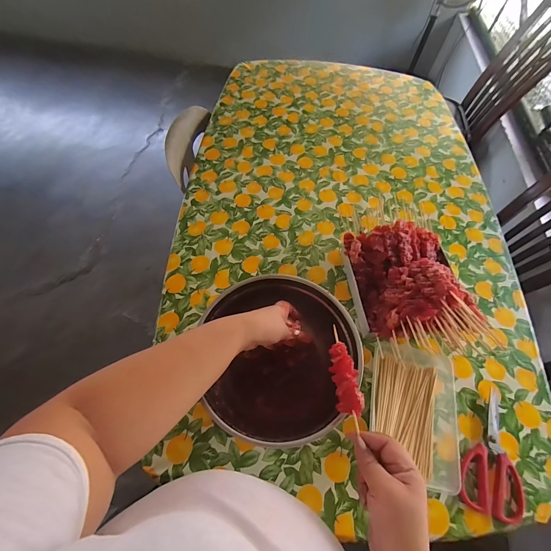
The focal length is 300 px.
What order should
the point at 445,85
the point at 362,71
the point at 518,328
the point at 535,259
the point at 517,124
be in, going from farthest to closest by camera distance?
the point at 445,85 → the point at 517,124 → the point at 362,71 → the point at 535,259 → the point at 518,328

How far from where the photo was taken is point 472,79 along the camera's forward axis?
64.84 inches

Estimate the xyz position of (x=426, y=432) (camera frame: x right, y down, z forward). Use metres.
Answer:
(0.279, 0.291, 0.553)

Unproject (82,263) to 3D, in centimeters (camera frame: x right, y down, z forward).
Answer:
(-94.6, -5.7, 146.4)

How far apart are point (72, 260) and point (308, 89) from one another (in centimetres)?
130.1

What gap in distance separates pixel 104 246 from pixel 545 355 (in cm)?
192.7

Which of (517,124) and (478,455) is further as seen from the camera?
(517,124)

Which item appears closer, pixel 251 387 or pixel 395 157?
pixel 251 387

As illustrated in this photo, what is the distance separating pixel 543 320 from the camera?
1.017 m

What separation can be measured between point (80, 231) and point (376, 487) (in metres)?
1.909

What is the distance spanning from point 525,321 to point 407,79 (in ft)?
3.246

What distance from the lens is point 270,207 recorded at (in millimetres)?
812

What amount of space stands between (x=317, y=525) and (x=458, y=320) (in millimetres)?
509

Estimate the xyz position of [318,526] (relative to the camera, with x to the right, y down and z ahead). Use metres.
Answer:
(0.046, 0.273, 0.325)

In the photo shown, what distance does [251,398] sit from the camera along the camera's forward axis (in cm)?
55.8

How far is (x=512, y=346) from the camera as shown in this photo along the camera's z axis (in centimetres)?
65.9

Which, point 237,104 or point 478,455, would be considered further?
point 237,104

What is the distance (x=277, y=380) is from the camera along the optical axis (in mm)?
581

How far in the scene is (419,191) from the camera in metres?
0.870

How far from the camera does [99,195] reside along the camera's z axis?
178.0 centimetres

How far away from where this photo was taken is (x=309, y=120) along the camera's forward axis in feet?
3.276

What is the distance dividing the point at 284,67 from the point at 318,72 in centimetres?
13.1

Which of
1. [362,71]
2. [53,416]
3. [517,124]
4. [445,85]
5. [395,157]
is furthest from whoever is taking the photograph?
[445,85]
